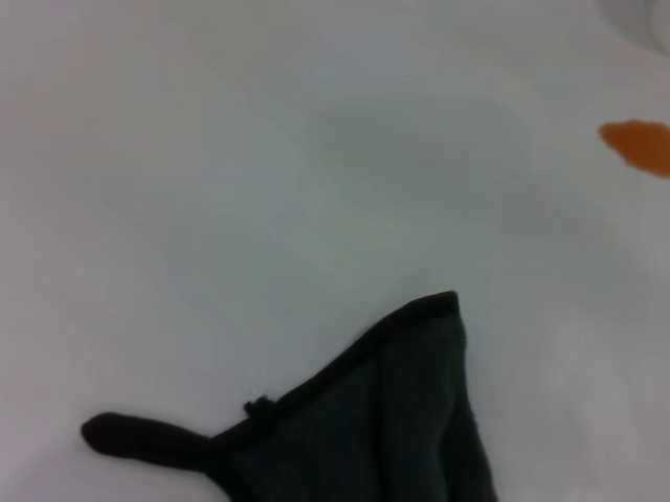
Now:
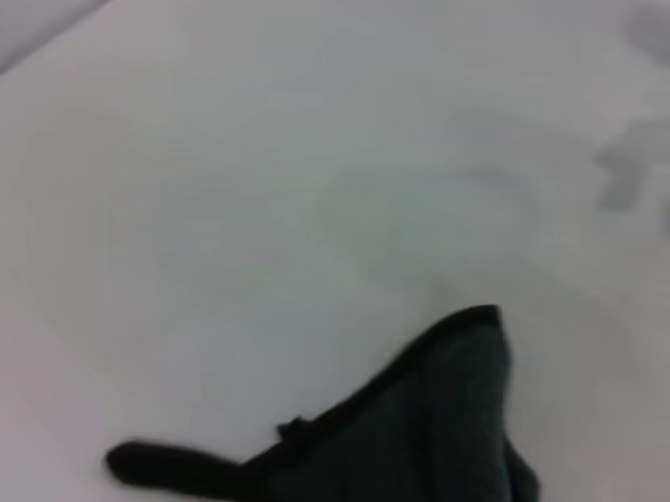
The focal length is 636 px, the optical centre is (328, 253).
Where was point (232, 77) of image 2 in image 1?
out of view
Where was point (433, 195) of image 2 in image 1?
out of view
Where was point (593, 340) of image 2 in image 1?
[618, 74]
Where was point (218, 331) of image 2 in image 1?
[342, 51]
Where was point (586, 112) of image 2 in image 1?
out of view
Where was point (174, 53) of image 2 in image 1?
out of view
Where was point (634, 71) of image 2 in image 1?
out of view
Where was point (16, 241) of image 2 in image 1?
out of view
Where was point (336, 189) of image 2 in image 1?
out of view
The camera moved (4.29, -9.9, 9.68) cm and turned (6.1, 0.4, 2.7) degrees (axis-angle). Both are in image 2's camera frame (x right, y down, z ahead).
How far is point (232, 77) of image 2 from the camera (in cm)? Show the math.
Match in image 1: out of view, so can't triangulate
Estimated depth ≈ 32.4 cm
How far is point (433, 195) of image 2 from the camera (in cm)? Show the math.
Match in image 1: out of view, so can't triangulate
Estimated depth ≈ 28.8 cm
